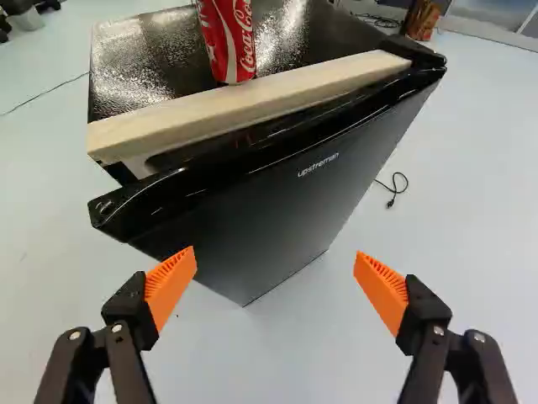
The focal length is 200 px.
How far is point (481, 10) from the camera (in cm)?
223.9
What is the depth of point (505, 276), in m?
0.95
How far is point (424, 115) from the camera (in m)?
1.56
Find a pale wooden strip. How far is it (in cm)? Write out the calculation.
Location: (245, 104)
Opposite edges: (88, 147), (403, 58)
Apparent span = √((403 − 88)² + (147 − 58)²) = 327 px
Actual span ≈ 42.9 cm
Distance = focal length × actual span / apparent span = 200 × 42.9 / 327 = 26.2 cm
